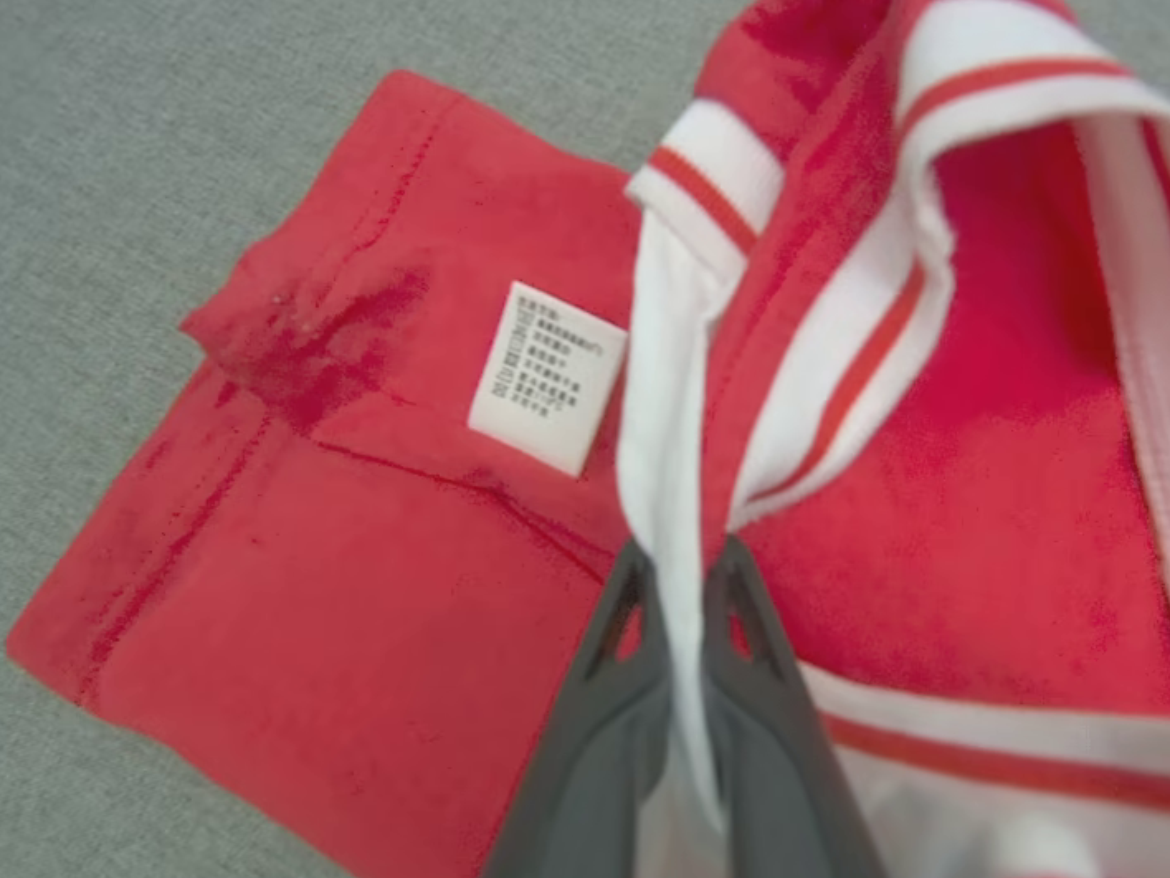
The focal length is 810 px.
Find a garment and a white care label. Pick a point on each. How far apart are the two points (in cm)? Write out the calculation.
Garment: at (331, 586), depth ≈ 16.8 cm
White care label: at (546, 374), depth ≈ 16.4 cm
Gap in the image plane ≈ 6.3 cm
Depth gap = 16.8 - 16.4 = 0.4 cm
Distance = √(gap in the image plane² + depth gap²) = √(6.3² + 0.4²) = 6.3 cm
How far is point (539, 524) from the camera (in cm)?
16.9
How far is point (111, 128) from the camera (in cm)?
19.8
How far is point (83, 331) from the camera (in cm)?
18.5
